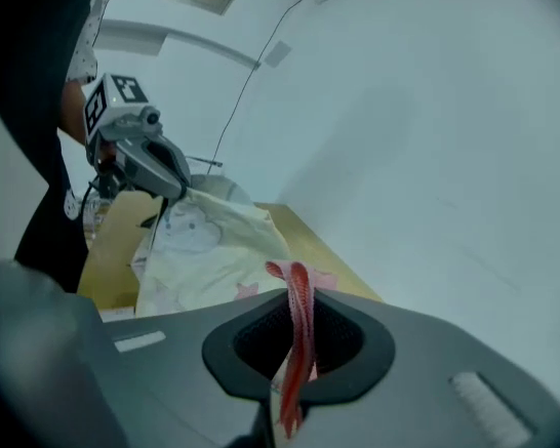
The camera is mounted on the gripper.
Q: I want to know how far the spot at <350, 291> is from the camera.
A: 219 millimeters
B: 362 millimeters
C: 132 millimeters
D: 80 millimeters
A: B
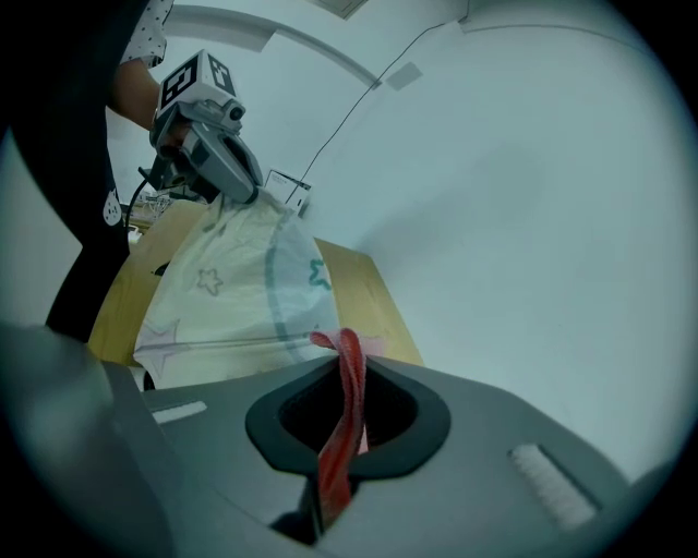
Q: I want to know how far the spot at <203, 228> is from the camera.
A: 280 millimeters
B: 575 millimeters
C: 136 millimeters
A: C
